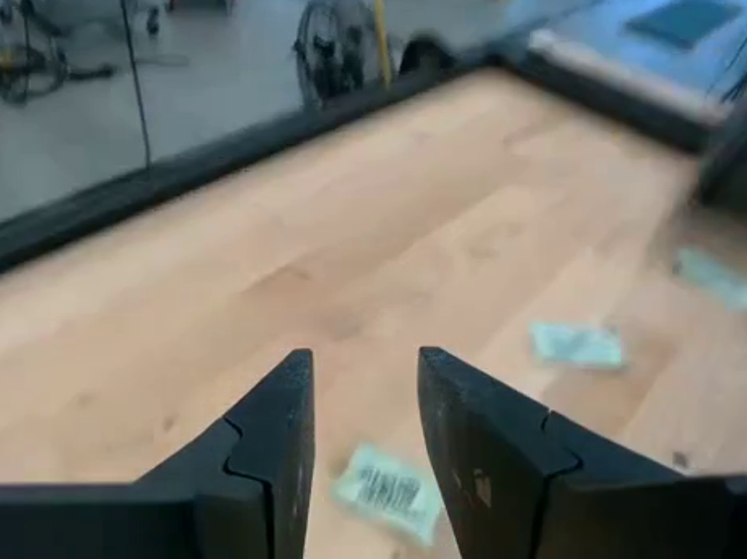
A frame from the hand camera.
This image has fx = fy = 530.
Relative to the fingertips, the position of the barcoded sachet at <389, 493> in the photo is lower.
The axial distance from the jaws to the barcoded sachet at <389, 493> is 5 in.
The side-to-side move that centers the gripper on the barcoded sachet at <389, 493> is 1 in right.
